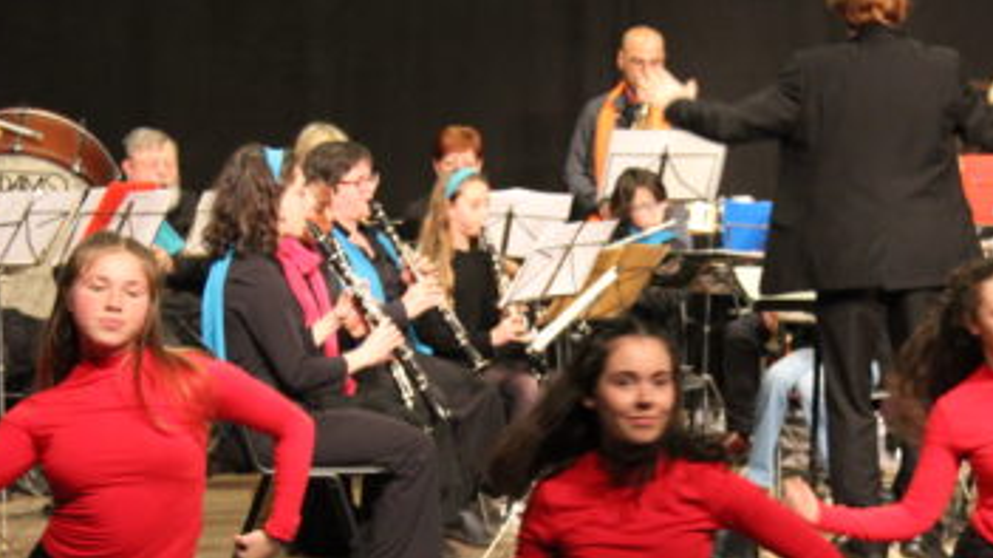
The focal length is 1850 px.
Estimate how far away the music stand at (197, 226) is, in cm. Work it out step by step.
Opposite edges: (205, 190), (194, 256)
Actual size ≈ 25.4 cm
Apparent size = √((205 − 194)² + (256 − 190)²) = 67 px
Distance = focal length × actual size ÷ apparent size = 1850 × 25.4 ÷ 67 = 701.3 cm
